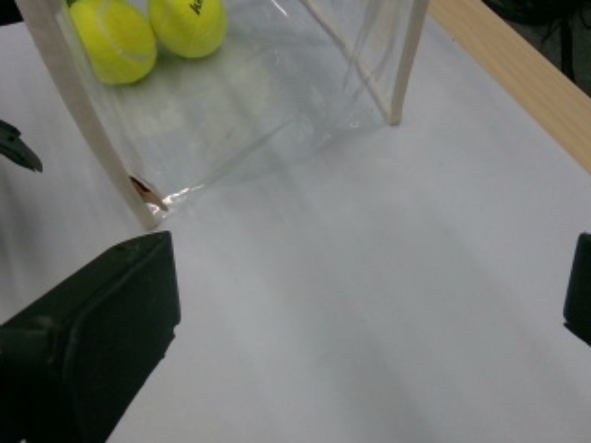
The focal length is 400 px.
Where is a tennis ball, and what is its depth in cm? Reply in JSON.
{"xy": [189, 23], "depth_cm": 33.9}
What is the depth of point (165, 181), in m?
0.312
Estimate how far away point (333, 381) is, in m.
0.253
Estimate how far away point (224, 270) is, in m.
0.282
